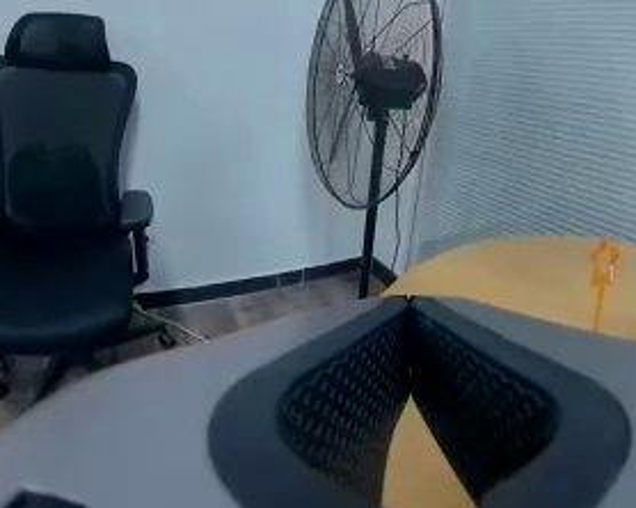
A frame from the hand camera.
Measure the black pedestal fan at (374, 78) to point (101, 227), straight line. About 105.9cm
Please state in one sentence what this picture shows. The picture shows a room viewed from above a table, with furniture and an appliance standing near a pale wall and a window covering.
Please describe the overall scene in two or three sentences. The view looks across a grey and yellow-orange surface, with dark textured gripper fingers in the foreground and a small orange star-topped item to the right. Behind the surface, a black office chair stands on the left and a large black fan on a stand is positioned near the corner. The background consists of a pale wall with a dark skirting board and horizontal blinds on the right.
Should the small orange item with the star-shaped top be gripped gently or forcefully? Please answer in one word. Gently
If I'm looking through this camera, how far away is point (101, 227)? About 122.1cm
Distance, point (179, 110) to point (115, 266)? About 61.0cm
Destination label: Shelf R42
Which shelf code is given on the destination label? The shelf code given on the label is R42.
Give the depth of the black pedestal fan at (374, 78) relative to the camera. About 89.0cm
